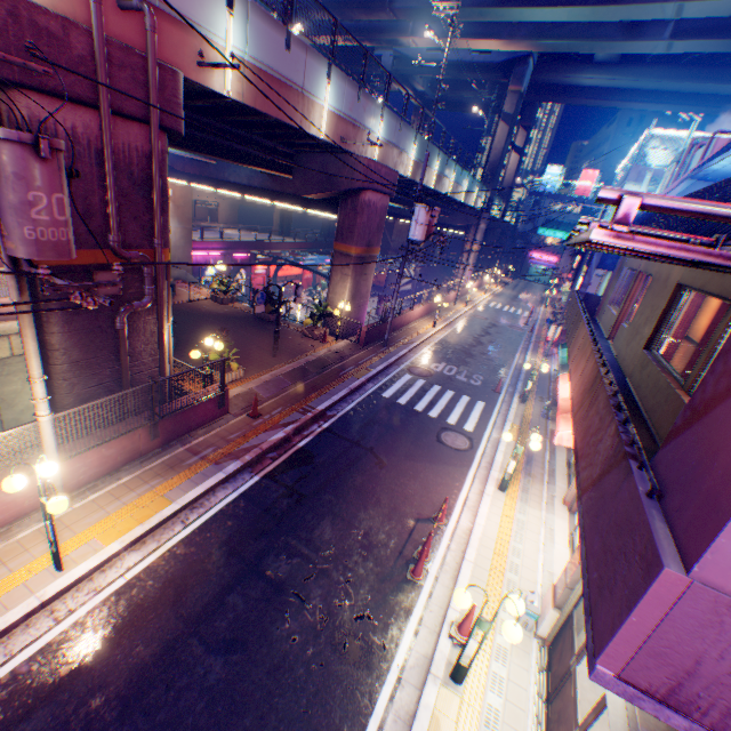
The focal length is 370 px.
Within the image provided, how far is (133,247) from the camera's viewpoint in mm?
9125

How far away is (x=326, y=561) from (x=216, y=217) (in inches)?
2589

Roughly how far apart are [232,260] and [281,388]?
2912 cm

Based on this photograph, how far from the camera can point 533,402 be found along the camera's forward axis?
58.9 ft

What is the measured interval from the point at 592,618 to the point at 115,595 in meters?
7.81

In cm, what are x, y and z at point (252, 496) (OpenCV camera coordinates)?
(-294, 341, 954)

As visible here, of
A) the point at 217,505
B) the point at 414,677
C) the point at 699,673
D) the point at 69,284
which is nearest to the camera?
the point at 699,673

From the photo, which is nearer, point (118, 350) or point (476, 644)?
point (476, 644)

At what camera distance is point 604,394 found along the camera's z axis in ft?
17.1

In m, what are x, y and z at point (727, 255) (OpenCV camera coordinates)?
(1.95, -0.59, 1.97)

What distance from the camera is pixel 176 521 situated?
332 inches

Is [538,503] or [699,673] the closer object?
[699,673]

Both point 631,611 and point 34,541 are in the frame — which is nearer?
point 631,611

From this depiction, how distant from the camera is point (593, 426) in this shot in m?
5.18

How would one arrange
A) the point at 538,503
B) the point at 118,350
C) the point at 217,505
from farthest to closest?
the point at 538,503, the point at 118,350, the point at 217,505

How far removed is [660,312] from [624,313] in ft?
15.7

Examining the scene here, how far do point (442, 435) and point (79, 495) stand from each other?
11029 millimetres

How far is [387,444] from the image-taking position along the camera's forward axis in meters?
12.8

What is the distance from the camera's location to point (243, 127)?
15500 millimetres

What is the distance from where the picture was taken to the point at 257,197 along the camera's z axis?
72.9ft

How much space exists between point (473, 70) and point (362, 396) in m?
45.8

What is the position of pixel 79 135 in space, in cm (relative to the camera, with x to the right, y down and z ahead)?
(-583, -469, 745)

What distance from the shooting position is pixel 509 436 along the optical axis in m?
10.6
